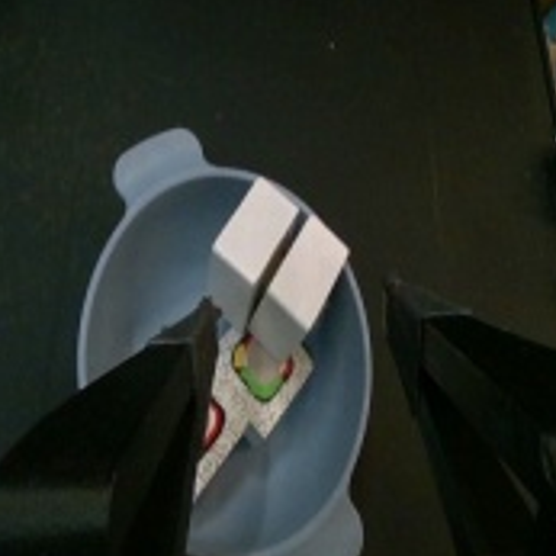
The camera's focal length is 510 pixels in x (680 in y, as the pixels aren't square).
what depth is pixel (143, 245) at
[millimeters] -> 229 mm.
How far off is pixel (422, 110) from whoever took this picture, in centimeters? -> 35.3 cm.
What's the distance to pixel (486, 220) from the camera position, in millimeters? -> 342 mm.
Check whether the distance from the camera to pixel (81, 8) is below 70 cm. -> Yes.
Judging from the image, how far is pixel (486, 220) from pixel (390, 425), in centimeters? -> 13.4 cm.
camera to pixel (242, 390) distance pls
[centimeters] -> 23.7 cm.
